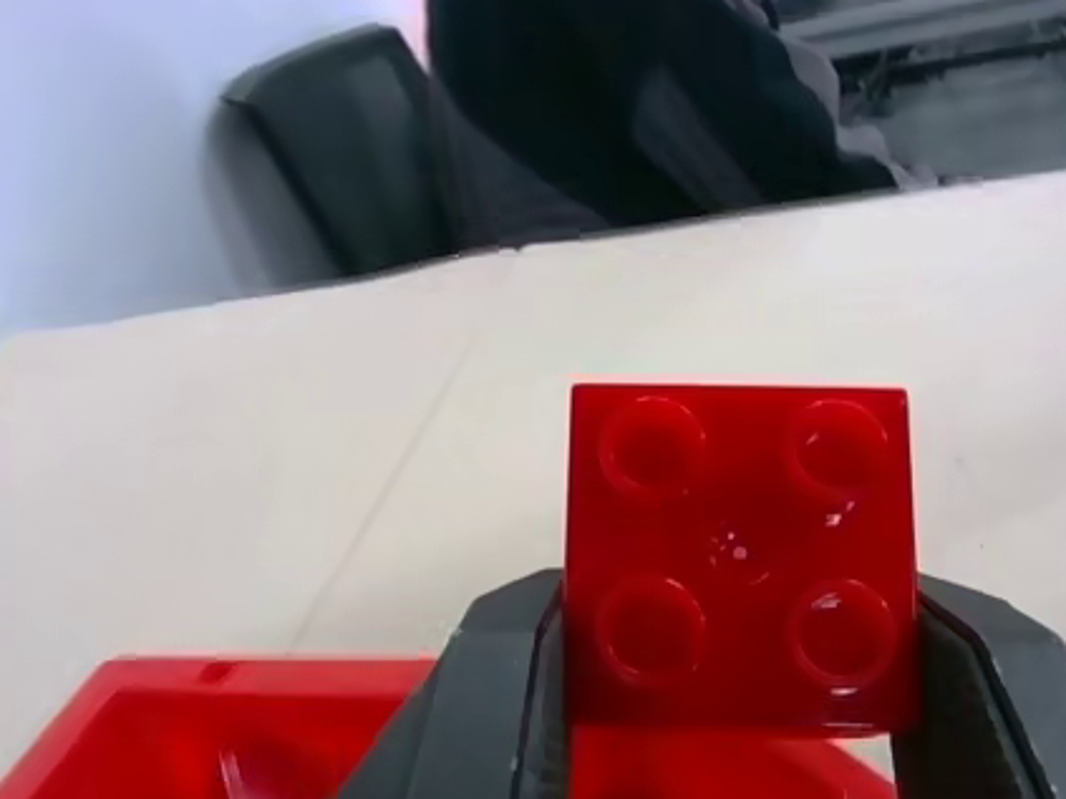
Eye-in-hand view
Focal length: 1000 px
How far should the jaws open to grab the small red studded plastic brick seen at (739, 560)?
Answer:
32 mm
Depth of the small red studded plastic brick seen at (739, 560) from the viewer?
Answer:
92 mm
